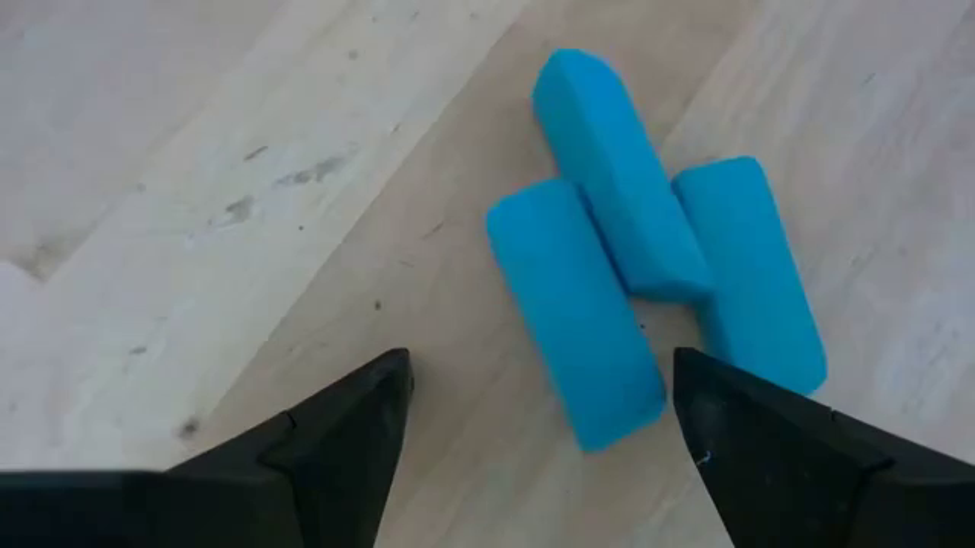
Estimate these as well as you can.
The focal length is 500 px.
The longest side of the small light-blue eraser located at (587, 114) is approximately 2 inches.
